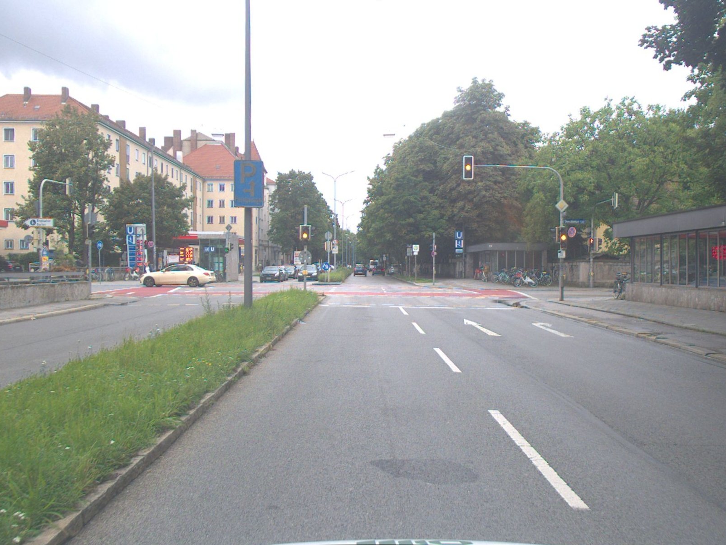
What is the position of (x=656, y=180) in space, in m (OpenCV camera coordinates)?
(20.20, -6.00, 49.97)

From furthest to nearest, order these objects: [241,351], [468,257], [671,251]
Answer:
[468,257] → [671,251] → [241,351]

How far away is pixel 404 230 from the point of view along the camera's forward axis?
234 feet

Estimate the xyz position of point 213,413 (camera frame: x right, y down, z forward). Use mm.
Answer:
(-1532, 1366, 7522)

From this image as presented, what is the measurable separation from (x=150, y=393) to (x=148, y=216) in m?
69.7

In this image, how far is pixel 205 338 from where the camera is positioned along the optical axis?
37.2 feet

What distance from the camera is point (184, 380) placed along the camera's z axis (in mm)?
7533

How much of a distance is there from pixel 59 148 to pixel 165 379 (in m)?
59.9

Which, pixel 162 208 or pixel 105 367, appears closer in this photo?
pixel 105 367

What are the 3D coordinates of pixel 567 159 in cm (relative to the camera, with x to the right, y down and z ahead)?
(1431, -751, 5091)

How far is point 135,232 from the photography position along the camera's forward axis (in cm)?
6525

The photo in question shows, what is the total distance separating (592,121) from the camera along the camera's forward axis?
5148 centimetres

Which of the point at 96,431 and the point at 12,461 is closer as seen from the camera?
the point at 12,461

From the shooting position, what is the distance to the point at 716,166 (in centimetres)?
2448

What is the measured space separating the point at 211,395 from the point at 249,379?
169 centimetres

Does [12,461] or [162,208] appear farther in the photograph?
[162,208]

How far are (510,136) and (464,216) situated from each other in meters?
11.5

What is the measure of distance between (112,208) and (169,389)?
73.7 meters

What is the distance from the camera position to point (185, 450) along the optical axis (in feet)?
19.9

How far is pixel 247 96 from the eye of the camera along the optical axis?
1664cm

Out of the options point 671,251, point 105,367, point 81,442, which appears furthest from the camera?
point 671,251

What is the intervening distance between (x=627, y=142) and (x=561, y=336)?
3998 cm

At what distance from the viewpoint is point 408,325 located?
18.5m
